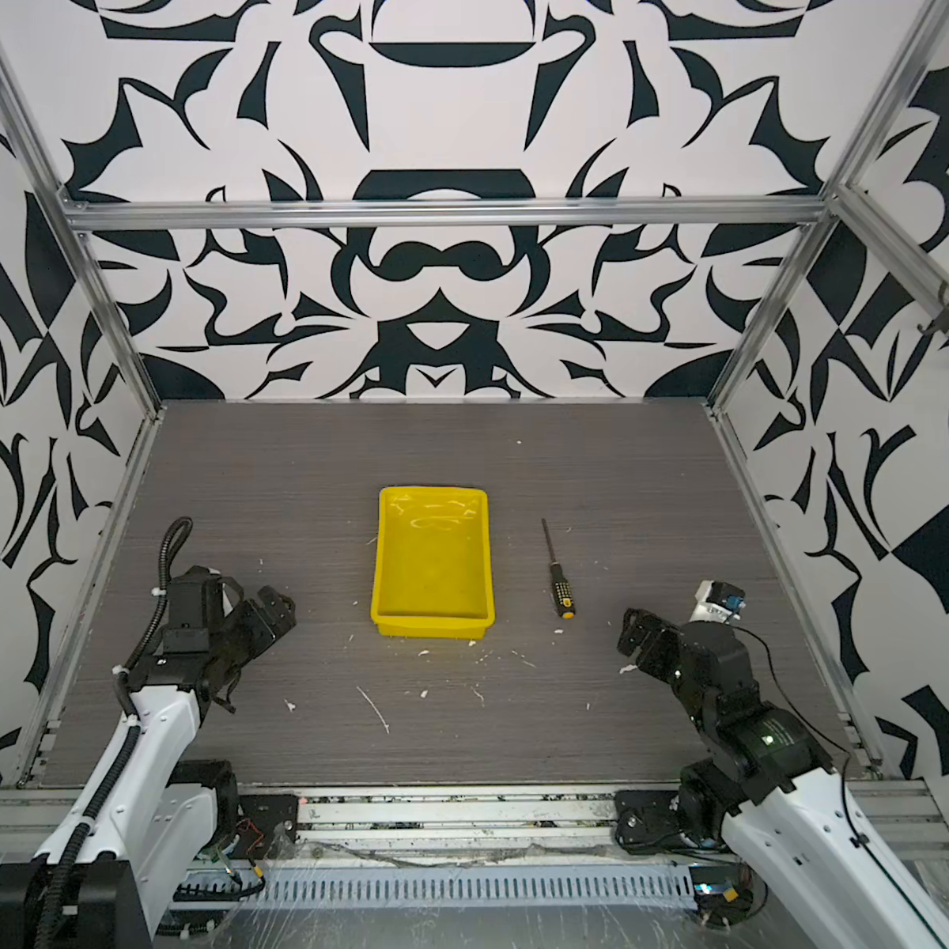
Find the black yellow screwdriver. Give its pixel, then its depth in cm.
(564, 595), 93.4 cm
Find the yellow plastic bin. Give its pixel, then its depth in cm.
(432, 541), 102.1 cm
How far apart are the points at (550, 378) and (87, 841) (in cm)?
106.8
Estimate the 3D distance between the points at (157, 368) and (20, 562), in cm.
48.3
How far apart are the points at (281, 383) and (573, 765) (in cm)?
87.5
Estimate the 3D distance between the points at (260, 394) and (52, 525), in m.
0.475
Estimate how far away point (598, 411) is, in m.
1.265
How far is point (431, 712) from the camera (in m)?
0.854
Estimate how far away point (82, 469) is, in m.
1.020
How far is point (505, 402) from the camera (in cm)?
127.2
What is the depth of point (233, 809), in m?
0.686
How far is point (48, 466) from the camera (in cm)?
94.9
